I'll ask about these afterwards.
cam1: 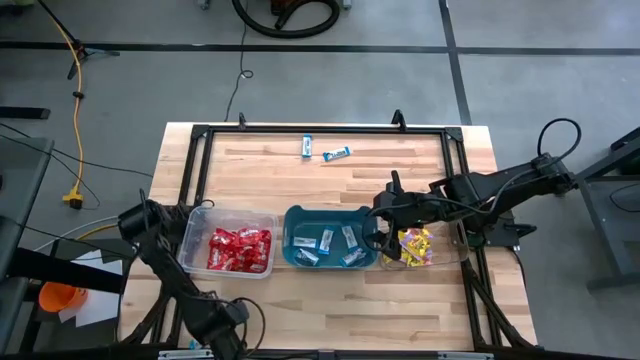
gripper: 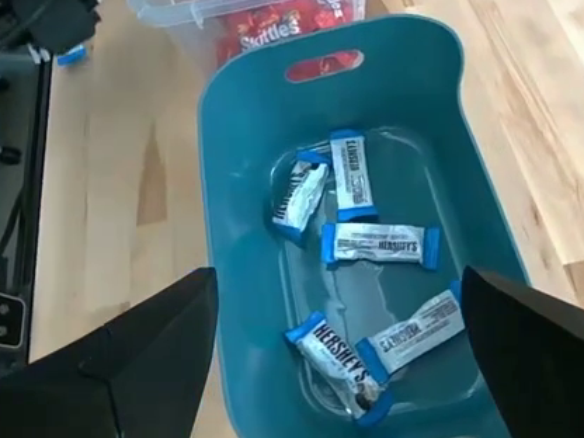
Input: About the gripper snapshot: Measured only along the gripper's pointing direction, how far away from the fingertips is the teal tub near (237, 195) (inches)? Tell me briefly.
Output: 9.4 inches in the pointing direction.
